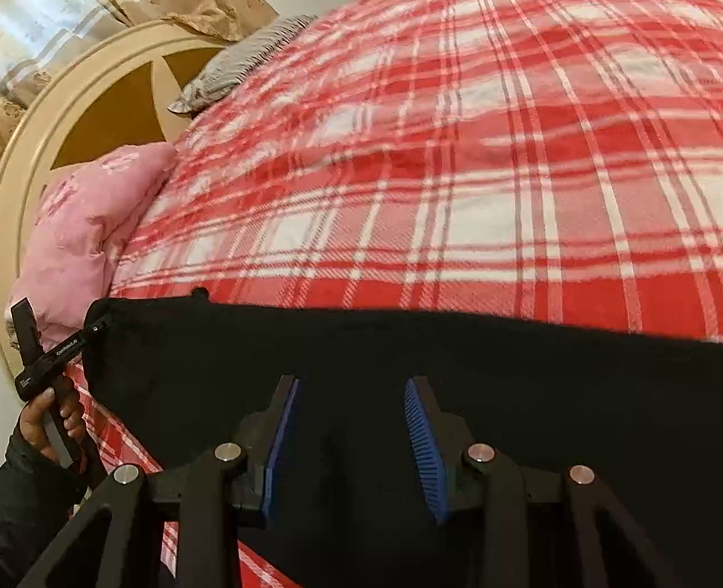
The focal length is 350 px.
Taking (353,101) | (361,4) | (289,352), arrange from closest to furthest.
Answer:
1. (289,352)
2. (353,101)
3. (361,4)

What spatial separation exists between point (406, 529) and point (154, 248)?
1.866ft

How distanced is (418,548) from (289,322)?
158 millimetres

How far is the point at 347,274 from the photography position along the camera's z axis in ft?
0.78

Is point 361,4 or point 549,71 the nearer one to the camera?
point 549,71

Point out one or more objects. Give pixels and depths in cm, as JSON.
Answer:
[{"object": "pants", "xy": [516, 415], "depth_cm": 12.8}, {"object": "striped pillow", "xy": [239, 63], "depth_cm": 96.0}, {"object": "round cream headboard", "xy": [80, 131], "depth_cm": 75.5}]

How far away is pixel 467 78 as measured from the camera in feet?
0.98

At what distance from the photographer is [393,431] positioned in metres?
0.15

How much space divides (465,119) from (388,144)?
0.07 m

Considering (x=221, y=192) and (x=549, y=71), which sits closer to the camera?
(x=549, y=71)

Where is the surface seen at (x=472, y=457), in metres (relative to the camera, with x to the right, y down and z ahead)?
(0.027, 0.039, 0.074)

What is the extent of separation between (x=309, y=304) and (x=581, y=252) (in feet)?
0.58

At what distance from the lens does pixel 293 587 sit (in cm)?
14.0

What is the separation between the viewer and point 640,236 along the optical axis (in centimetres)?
13.4

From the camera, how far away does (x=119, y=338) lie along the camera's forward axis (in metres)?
0.35

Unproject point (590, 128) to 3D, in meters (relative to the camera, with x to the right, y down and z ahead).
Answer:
(0.163, -0.116, 0.185)

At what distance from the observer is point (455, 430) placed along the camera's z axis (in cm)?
8.7

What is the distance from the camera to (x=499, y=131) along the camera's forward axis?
23.5cm
